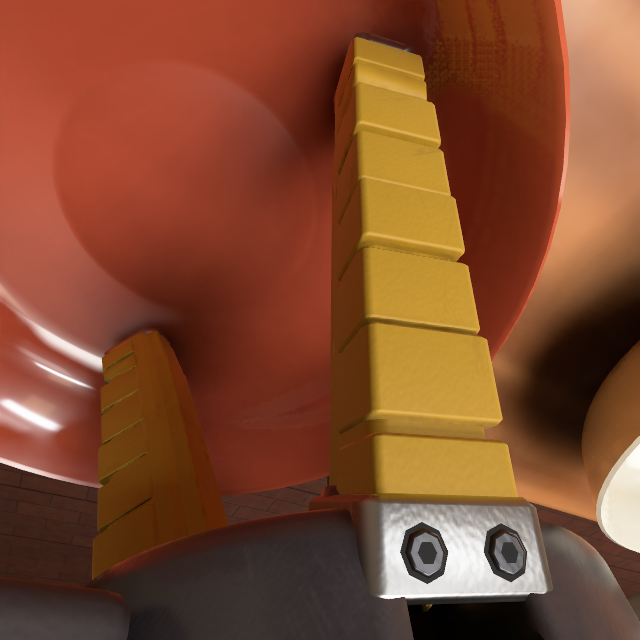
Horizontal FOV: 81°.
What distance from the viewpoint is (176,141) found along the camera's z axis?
0.113 metres

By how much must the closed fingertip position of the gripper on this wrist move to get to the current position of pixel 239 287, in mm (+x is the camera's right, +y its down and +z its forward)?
(-28, -2, 3)

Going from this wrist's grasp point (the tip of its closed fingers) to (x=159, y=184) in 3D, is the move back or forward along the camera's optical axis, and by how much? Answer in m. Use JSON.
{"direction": "back", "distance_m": 0.021}

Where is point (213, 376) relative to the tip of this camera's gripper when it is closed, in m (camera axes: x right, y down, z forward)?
(-0.042, 0.035, 0.018)

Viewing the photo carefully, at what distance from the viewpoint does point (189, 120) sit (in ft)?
0.359

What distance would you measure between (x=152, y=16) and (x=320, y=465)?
5.69 inches

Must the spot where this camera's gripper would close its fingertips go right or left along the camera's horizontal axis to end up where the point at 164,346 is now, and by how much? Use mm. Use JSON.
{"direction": "left", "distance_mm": 53}

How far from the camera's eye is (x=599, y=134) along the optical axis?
12.6 centimetres

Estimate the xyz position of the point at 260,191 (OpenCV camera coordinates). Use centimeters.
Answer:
(-2.0, -4.3, 12.3)

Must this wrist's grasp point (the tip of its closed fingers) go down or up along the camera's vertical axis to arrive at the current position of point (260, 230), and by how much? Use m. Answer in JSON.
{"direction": "up", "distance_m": 0.021}

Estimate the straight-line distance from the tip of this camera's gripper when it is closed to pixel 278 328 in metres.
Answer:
0.022

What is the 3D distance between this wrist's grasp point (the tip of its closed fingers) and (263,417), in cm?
5.7

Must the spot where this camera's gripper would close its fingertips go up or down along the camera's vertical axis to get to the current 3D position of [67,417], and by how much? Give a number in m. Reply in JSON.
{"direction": "down", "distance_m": 0.047}

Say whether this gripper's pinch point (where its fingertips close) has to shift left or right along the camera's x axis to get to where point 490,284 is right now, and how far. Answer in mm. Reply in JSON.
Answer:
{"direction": "right", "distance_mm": 50}

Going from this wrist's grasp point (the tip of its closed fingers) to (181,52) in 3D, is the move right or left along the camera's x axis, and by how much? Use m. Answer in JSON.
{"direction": "left", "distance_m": 0.033}

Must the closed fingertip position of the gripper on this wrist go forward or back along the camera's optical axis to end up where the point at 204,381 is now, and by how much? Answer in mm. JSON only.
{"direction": "forward", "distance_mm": 18}

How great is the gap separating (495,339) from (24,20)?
14.4cm

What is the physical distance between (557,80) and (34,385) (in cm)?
17.6

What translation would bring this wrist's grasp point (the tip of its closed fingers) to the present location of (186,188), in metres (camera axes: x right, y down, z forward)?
(-0.040, -0.032, -0.020)

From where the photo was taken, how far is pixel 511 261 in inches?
3.68
